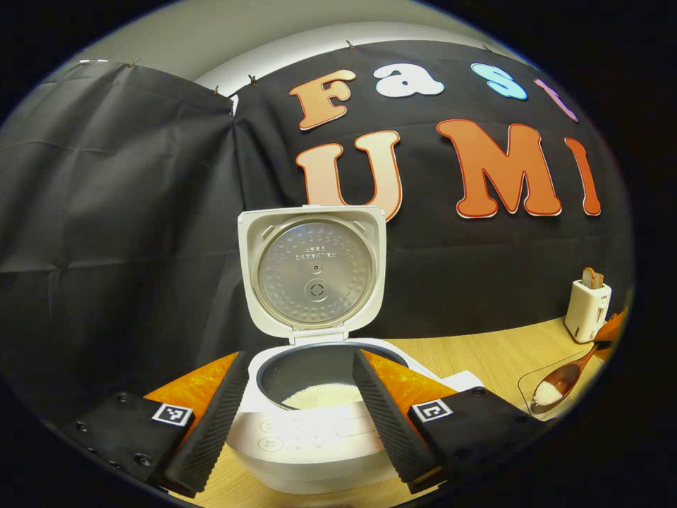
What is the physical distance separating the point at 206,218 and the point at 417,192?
669 mm

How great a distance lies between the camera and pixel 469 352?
19.31 inches

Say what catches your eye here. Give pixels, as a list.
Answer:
- open white rice cooker (309, 423)
- clear rice container (532, 381)

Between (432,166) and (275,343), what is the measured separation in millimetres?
834

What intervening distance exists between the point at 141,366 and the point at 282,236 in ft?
1.919

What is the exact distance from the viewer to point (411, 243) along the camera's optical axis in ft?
1.915

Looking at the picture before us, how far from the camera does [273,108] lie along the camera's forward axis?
0.765 meters

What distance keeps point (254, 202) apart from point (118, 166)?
1.746ft

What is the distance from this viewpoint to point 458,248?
537 millimetres

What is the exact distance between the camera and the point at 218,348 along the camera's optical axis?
58.9 cm

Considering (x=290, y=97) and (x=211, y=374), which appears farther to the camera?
(x=290, y=97)

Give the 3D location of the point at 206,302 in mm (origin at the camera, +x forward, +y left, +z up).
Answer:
(606, 408, -176)

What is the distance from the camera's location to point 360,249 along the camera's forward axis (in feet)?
1.240

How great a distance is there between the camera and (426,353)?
1.787 ft

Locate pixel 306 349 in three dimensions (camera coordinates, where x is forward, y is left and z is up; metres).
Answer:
(0.348, 0.048, -0.183)

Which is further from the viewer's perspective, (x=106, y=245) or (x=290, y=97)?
(x=290, y=97)

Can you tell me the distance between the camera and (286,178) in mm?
762

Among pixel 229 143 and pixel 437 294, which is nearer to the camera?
pixel 437 294
